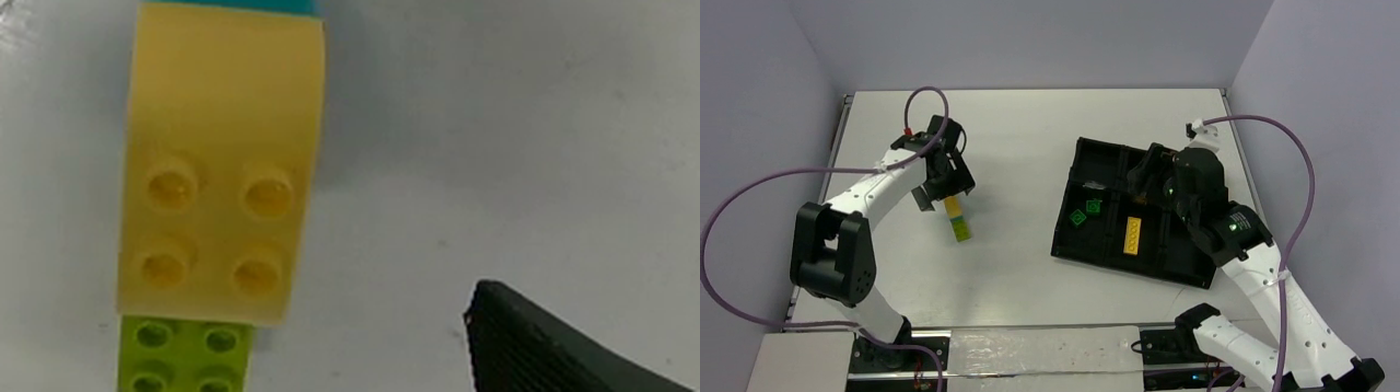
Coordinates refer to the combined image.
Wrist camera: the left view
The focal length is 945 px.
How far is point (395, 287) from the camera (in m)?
0.245
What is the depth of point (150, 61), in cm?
15.4
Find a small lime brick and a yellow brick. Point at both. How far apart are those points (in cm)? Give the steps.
Small lime brick: at (186, 357), depth ~ 22.3 cm
Yellow brick: at (222, 164), depth ~ 15.5 cm
Gap across the image ~ 4.5 cm
Depth gap = 22.3 - 15.5 = 6.8 cm
Straight-line distance = sqrt(gap across the image**2 + depth gap**2) = sqrt(4.5**2 + 6.8**2) = 8.2 cm
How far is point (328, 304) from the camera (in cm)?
24.7
